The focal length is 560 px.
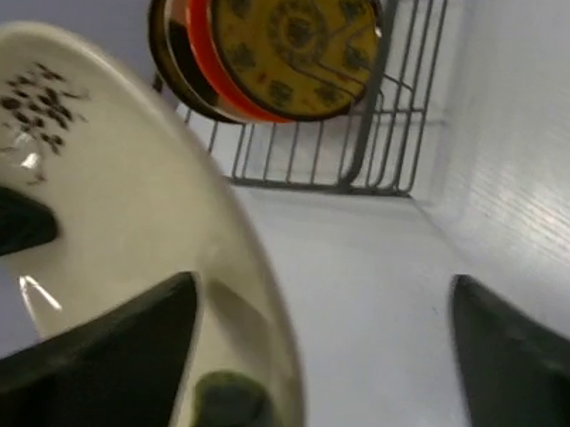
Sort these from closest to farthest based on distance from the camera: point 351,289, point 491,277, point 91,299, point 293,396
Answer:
point 293,396 < point 91,299 < point 491,277 < point 351,289

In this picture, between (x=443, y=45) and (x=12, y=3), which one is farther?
(x=12, y=3)

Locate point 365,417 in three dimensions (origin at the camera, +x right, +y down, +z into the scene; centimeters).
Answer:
(6.1, 15.3, 41.0)

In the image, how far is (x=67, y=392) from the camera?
86 mm

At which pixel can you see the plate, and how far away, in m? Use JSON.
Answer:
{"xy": [133, 219], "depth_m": 0.180}

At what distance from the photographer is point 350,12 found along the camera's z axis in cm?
44.8

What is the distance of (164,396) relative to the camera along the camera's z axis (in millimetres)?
128

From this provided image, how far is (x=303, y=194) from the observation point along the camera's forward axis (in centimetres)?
50.7

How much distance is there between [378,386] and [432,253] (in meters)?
0.107

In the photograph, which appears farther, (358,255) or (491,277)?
(358,255)

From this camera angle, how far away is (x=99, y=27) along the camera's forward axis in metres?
0.649

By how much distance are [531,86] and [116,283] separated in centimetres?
30.2

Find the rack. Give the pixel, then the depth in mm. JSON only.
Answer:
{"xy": [367, 120], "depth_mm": 445}

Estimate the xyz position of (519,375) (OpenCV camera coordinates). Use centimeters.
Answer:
(3.8, 2.7, 8.7)

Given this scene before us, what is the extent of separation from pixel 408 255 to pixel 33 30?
318mm

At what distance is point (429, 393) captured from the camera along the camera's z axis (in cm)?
37.6

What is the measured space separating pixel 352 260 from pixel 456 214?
9.8 cm

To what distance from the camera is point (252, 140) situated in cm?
57.7

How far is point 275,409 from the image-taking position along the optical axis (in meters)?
0.147
